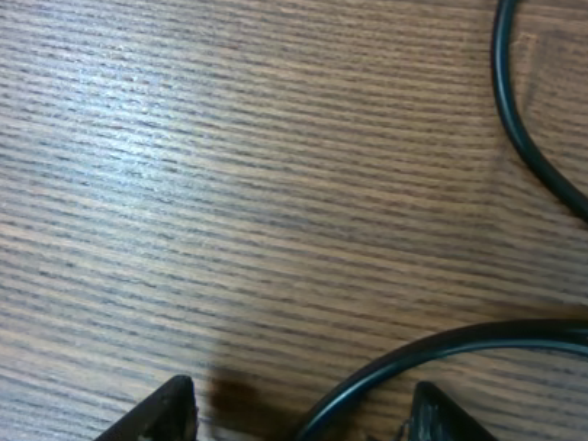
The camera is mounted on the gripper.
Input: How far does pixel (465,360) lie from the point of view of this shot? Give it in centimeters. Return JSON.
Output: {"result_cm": 9.6}
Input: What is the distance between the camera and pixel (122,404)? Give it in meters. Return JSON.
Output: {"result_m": 0.106}
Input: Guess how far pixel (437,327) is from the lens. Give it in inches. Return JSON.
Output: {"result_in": 3.8}
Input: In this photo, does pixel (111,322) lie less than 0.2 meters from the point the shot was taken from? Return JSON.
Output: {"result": true}
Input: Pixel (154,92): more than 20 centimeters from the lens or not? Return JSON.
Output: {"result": false}
